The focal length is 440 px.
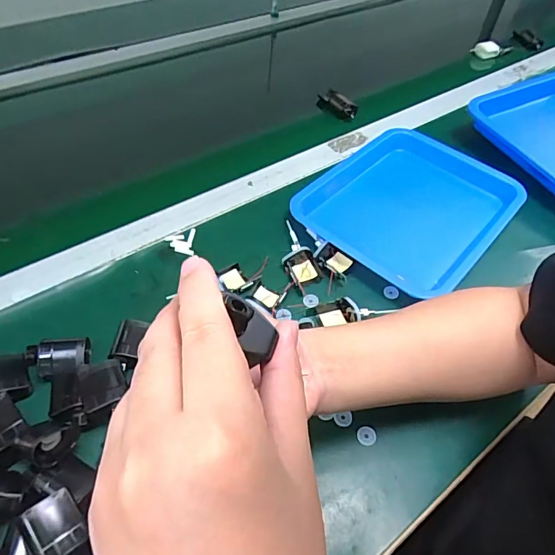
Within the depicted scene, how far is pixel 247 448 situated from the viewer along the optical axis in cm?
13.1

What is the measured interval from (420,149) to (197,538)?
65.4 centimetres

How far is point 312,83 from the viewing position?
1184 millimetres

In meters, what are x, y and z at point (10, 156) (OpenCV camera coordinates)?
(-0.539, -0.244, 0.879)

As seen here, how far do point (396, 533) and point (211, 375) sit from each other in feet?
0.975

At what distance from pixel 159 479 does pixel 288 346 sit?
0.281 ft

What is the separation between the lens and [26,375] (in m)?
0.406

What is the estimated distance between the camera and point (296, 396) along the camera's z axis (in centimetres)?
18.5

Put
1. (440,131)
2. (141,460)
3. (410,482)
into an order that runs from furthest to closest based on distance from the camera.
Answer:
(440,131)
(410,482)
(141,460)

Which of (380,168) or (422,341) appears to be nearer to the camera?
(422,341)

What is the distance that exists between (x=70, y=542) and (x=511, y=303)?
15.71 inches

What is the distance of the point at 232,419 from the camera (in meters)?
0.134

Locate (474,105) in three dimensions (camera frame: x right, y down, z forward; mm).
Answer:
(313, -274, 693)

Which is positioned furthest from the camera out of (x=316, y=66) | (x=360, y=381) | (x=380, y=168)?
(x=316, y=66)

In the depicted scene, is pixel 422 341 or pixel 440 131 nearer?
pixel 422 341

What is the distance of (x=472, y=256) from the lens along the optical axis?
52.1 cm

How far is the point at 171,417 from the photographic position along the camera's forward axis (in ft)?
0.453

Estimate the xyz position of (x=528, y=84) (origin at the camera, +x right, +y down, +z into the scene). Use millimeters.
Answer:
(422, -324, 732)

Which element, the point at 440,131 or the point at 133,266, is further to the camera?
the point at 440,131

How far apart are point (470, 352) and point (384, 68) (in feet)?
4.413

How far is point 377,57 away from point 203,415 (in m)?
1.485

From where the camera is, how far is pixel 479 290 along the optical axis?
40.8 cm

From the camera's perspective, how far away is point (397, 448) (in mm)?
397
